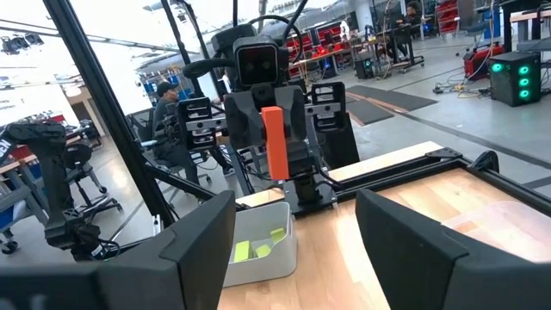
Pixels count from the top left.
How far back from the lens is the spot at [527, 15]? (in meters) 3.032
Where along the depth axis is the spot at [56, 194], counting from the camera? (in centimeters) 66.3
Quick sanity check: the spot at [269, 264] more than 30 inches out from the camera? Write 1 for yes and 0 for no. 0
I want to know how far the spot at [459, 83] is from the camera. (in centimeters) 409.0
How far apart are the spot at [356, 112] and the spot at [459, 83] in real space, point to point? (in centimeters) 151.3
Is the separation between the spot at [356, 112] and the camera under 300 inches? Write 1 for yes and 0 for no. 1
